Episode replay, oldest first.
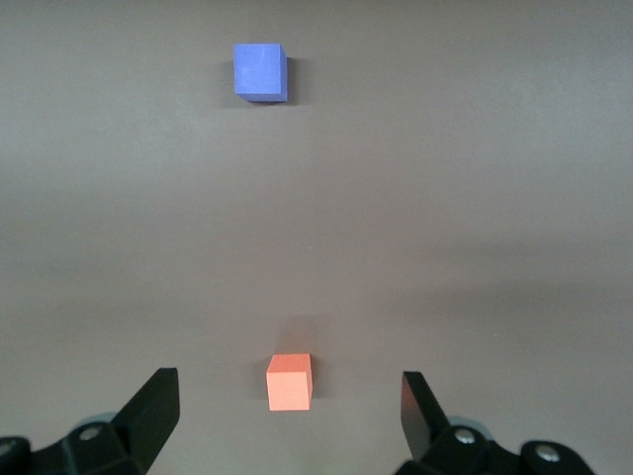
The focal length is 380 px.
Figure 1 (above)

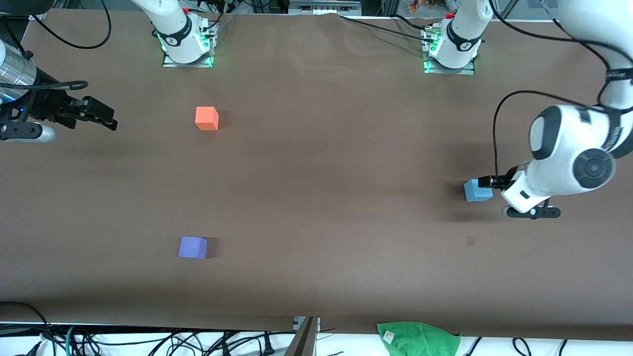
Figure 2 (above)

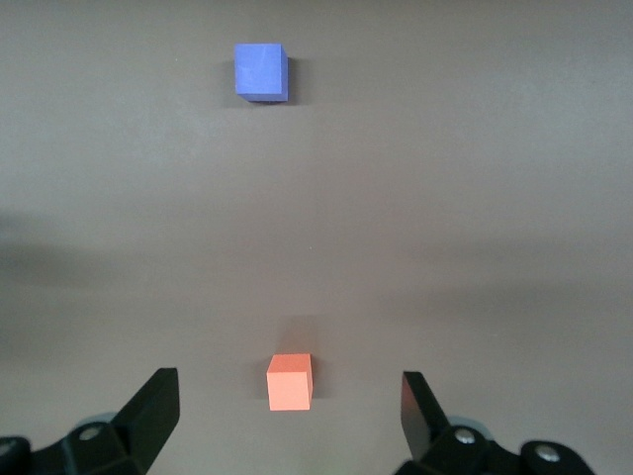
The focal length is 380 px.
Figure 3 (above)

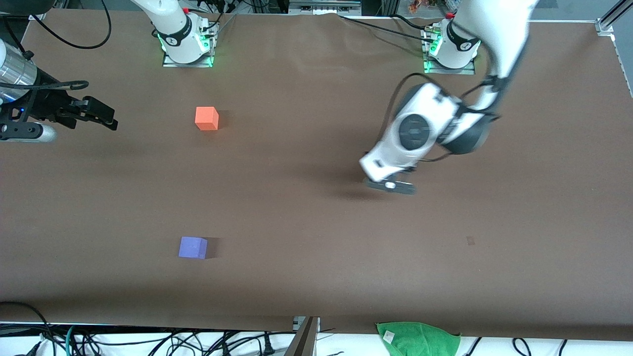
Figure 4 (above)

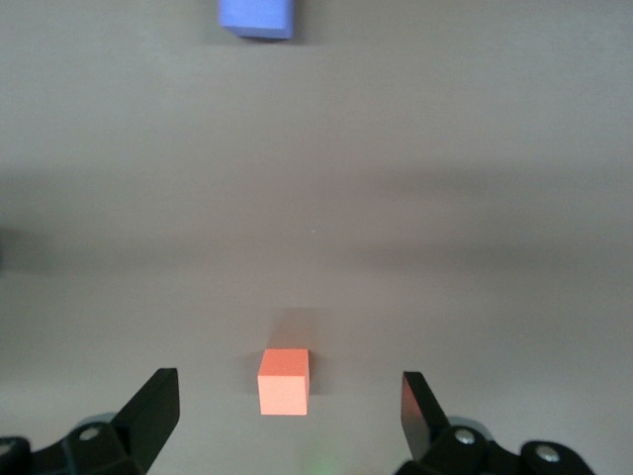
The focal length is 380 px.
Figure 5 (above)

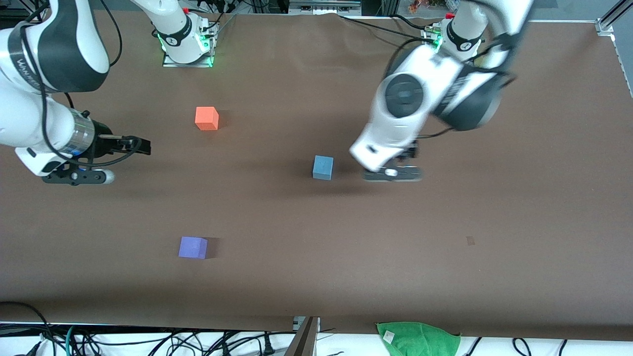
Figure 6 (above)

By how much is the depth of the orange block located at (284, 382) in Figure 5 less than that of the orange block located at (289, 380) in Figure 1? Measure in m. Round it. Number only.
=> 0.08
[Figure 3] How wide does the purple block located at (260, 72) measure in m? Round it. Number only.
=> 0.07
